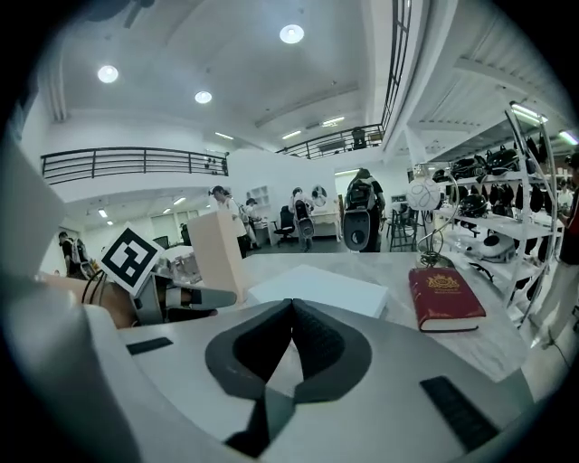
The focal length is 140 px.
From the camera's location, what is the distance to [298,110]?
542.8 cm

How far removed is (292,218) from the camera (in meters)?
4.001

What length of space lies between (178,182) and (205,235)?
4.632m

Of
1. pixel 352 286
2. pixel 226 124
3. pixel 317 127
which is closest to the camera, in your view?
pixel 352 286

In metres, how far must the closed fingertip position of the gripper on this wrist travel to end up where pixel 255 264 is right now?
0.728

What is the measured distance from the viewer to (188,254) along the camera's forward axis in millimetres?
1315

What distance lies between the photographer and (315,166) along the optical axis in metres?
3.580

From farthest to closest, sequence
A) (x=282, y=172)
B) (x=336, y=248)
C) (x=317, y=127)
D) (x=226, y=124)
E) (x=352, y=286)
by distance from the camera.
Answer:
(x=317, y=127) > (x=226, y=124) > (x=282, y=172) > (x=336, y=248) > (x=352, y=286)

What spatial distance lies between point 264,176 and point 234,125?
4.221 meters

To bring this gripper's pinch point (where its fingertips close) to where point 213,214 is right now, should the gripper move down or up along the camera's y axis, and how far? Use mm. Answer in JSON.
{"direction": "up", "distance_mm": 109}

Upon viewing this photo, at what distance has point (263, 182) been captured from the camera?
13.923 feet

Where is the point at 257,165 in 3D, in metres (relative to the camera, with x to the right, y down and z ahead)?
(-1.187, -2.281, 4.210)

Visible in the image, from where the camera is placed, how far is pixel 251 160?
168.59 inches

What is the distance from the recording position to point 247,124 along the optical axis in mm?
6010

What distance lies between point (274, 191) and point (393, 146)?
371.8 cm

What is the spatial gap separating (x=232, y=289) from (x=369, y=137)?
19.769 feet

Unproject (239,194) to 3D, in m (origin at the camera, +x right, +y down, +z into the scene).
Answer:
(-1.984, -1.417, 4.761)

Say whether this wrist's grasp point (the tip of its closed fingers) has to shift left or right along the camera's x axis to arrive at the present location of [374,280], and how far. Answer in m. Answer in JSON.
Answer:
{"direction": "right", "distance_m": 0.301}

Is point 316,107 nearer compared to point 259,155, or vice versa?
point 259,155

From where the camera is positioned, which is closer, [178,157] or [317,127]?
[178,157]

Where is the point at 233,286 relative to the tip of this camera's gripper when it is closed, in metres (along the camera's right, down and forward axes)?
(-0.191, 0.125, 0.313)

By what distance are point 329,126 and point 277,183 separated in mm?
5733

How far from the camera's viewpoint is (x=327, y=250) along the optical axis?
2.883 meters

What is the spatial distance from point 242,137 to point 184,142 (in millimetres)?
3116

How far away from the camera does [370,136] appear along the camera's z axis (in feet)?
13.103

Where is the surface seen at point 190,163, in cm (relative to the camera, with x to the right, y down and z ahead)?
(-354.4, -242.2, 376.3)

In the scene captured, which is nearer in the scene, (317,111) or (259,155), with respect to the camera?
(259,155)
